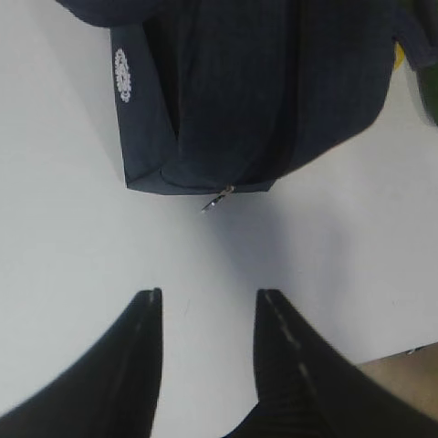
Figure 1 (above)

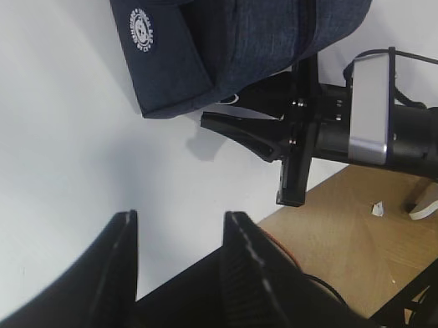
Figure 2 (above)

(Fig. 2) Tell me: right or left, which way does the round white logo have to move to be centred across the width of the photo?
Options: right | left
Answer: right
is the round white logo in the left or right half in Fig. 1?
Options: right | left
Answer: left
